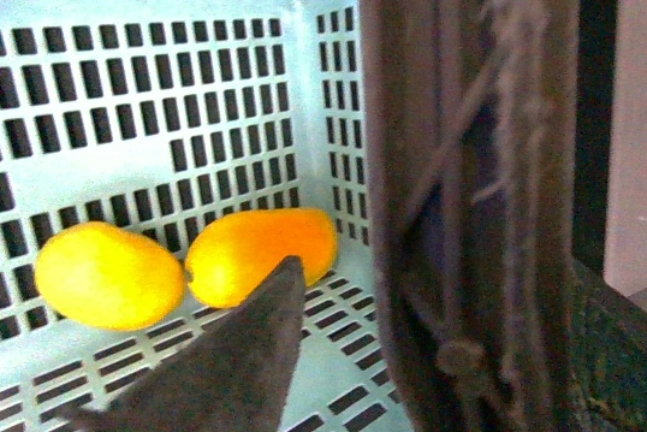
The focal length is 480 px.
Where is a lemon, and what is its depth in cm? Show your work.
Location: (110, 278)
Endpoints: (39, 255), (179, 301)
Apparent size = √((179 − 39)² + (301 − 255)²) = 147 px
True size ≈ 8.0 cm
Distance = focal length × true size ÷ apparent size = 480 × 8.0 ÷ 147 = 26.1 cm
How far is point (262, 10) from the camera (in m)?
0.330
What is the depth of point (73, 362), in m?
0.282
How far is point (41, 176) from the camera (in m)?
0.264
